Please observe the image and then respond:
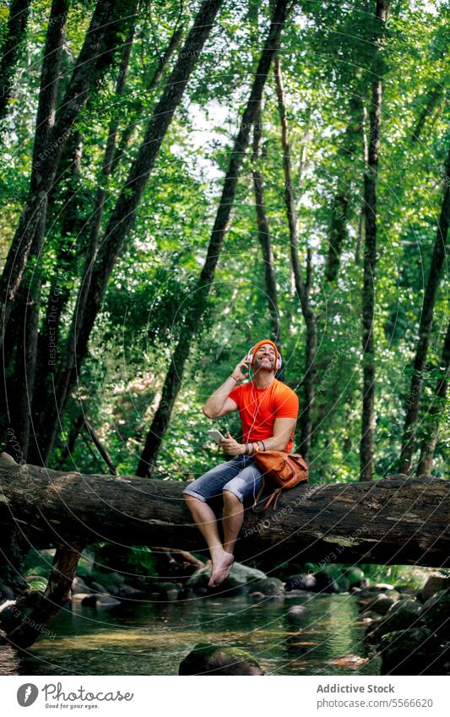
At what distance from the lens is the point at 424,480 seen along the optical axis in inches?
322

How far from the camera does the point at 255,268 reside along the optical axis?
2866cm

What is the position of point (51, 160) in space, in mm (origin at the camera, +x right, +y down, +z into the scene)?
(-2727, -3098, 13719)

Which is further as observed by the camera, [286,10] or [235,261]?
[235,261]

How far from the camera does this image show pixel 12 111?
21.3 m

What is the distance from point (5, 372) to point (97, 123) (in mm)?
4683

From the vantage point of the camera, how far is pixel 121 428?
22.6 meters

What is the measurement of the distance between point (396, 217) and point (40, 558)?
1294 cm

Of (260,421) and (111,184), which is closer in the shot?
(260,421)

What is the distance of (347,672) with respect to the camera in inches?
419

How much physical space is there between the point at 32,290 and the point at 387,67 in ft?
35.1

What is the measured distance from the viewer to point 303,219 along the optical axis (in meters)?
25.9

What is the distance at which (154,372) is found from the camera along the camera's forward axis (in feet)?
74.0

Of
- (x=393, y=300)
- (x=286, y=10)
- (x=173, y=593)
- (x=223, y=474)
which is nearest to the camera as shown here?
(x=223, y=474)

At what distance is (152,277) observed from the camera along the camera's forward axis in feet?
66.0

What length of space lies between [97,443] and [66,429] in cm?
209

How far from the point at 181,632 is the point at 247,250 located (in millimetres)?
16839

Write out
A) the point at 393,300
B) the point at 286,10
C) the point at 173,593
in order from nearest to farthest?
the point at 173,593 → the point at 286,10 → the point at 393,300

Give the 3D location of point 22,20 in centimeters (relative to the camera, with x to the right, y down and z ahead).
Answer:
(-364, -607, 1572)

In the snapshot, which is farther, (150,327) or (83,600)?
(150,327)

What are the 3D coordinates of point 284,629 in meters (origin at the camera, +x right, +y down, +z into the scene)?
(0.91, 4.10, 13.24)

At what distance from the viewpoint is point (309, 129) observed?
80.2 feet

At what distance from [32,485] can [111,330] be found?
10.2m
